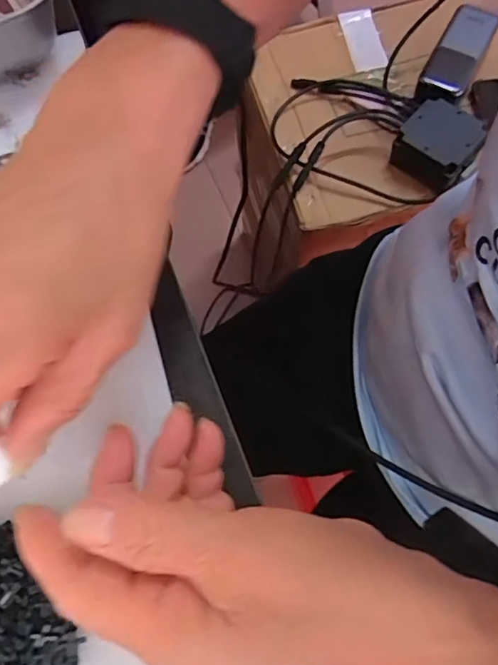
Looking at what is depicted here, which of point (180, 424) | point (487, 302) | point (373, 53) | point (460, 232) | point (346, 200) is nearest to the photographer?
point (180, 424)

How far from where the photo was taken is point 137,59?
19.2 centimetres

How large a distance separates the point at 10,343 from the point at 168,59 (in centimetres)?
11.3

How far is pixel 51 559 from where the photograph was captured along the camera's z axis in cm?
19.8

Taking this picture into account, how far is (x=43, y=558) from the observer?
19.9 centimetres

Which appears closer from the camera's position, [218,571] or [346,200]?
[218,571]

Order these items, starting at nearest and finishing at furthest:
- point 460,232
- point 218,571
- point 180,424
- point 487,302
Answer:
point 218,571 < point 180,424 < point 487,302 < point 460,232

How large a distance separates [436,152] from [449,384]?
357 mm

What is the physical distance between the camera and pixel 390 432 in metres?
0.39

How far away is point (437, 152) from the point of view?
58.8 cm

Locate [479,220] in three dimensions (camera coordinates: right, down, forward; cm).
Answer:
(12.4, -6.0, 28.9)

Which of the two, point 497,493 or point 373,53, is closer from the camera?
point 497,493

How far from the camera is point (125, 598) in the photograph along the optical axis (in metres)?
0.18

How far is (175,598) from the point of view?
17.6 cm

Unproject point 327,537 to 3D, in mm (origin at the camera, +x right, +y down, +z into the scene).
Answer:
(26, 68, 182)

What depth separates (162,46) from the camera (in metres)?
0.19

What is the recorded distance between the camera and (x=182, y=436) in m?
0.23

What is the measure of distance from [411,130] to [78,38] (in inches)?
15.24

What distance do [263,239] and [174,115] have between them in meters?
0.46

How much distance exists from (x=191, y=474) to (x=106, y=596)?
6.0 cm

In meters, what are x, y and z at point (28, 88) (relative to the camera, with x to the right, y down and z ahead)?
(-0.137, -0.151, 0.336)

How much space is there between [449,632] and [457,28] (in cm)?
67.6

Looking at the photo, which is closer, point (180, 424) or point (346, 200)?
point (180, 424)
